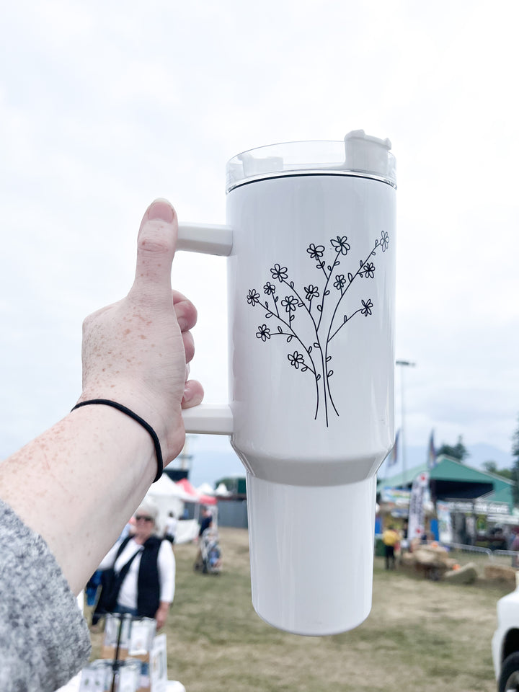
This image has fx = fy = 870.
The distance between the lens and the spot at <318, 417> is 18.1 inches.
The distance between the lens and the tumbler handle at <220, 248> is 19.7 inches.
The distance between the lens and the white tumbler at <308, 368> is 18.2 inches.
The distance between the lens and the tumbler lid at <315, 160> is 18.6 inches.
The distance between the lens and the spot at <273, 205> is 18.5 inches.
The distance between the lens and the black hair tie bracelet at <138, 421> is 17.2 inches.
